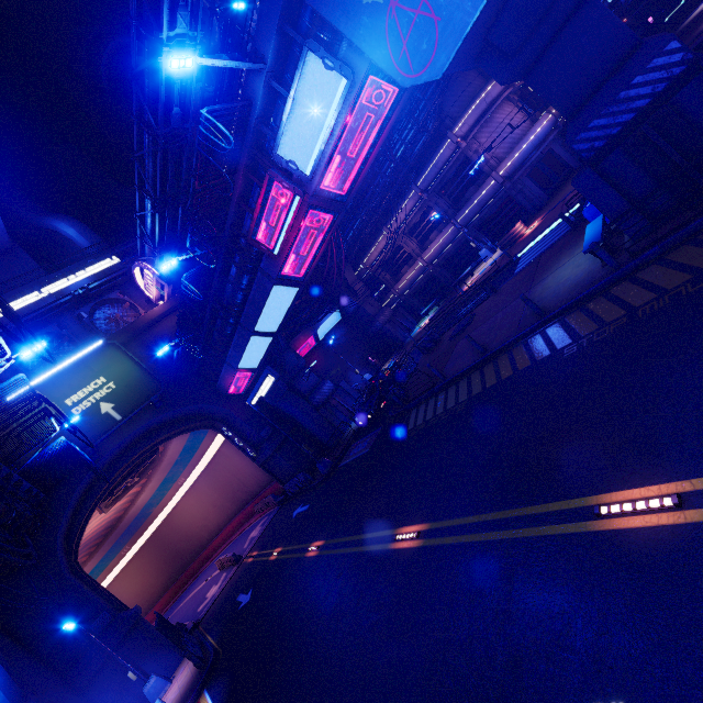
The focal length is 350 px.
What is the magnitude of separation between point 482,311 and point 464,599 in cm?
1595

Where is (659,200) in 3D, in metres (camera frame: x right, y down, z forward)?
(8.94, -4.38, 10.20)

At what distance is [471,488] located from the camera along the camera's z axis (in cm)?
918

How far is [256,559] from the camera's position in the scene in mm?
23516

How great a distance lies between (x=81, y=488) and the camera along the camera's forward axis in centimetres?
2261

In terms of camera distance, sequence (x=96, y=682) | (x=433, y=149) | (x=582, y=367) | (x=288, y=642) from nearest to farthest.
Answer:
(x=582, y=367)
(x=288, y=642)
(x=96, y=682)
(x=433, y=149)

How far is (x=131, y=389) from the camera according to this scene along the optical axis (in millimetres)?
25266

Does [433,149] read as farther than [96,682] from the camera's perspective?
Yes

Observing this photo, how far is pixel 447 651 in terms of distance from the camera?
628 centimetres

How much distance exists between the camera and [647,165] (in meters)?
9.82

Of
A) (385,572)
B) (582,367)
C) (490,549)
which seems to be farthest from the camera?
(385,572)

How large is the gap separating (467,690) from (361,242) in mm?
33662

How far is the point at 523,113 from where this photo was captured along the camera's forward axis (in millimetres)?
27031

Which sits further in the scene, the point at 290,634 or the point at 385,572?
the point at 290,634

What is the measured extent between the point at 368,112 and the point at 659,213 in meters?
9.26

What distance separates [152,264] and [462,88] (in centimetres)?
2898

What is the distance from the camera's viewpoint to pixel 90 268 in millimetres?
29500

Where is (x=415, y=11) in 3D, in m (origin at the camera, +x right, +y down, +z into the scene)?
(1.55, -8.18, 8.45)

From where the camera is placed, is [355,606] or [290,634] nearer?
[355,606]

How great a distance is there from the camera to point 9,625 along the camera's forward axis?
59.3 ft

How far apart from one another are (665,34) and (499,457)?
11447mm

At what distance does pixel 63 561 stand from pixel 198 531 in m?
25.2

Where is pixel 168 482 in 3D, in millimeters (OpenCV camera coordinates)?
(-21186, 15206, 40719)
